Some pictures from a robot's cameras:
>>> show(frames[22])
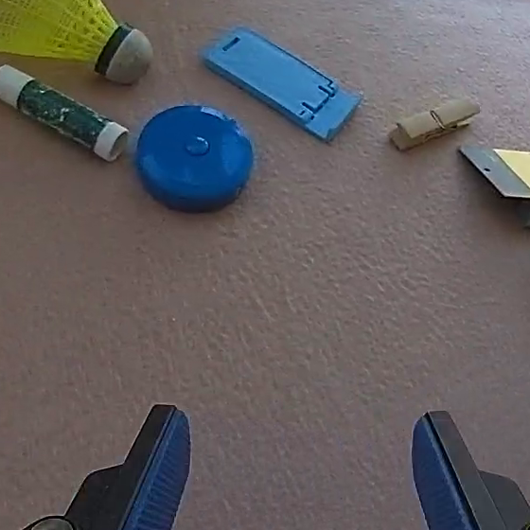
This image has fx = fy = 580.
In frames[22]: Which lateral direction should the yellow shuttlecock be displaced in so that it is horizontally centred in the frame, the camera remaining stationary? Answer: Right
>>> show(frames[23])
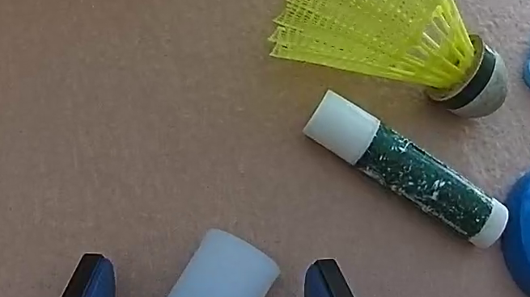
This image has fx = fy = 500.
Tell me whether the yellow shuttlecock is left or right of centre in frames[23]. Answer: Right
